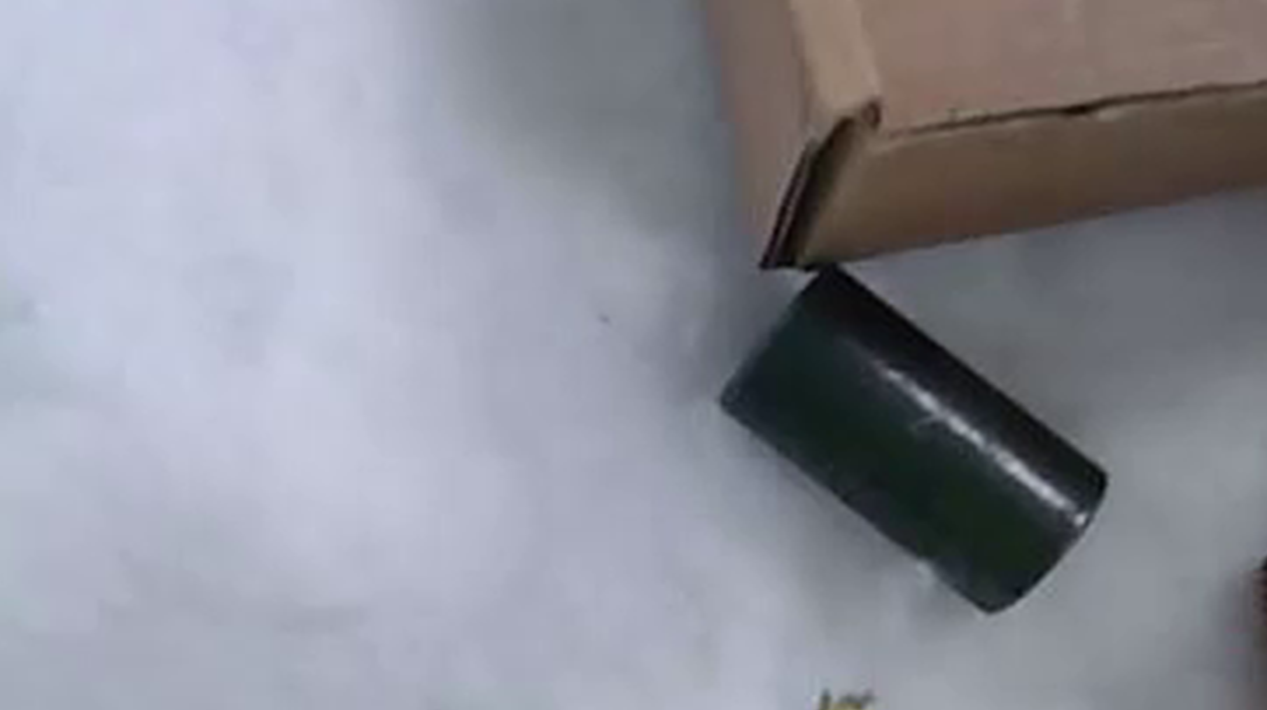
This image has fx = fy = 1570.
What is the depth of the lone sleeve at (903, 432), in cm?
15.4
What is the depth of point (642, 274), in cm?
17.5
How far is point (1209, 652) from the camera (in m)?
0.17
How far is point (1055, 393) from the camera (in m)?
0.17
